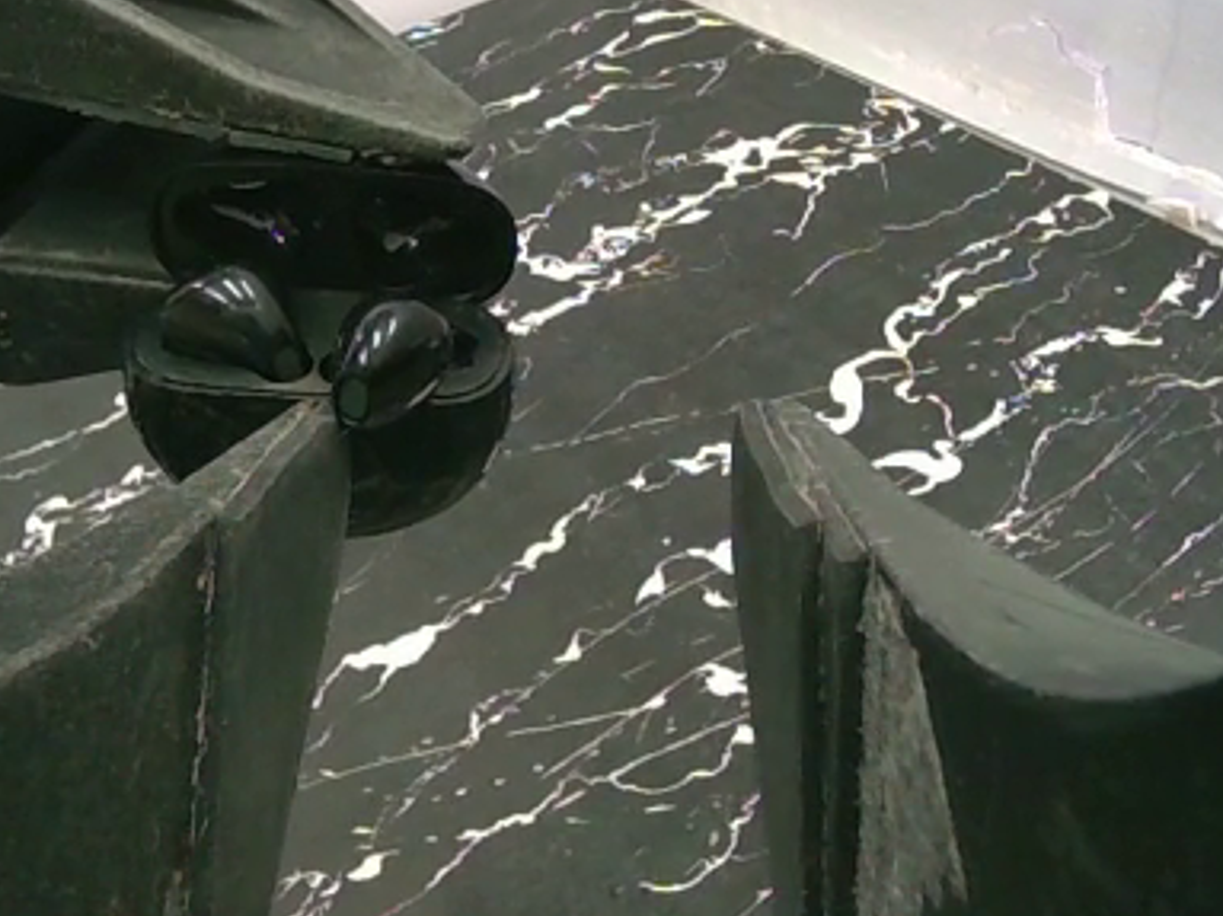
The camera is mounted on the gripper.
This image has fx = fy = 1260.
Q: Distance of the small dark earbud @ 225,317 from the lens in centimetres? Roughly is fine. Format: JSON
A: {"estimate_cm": 15}
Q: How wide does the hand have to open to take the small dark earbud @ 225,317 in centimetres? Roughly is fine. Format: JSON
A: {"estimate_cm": 1}
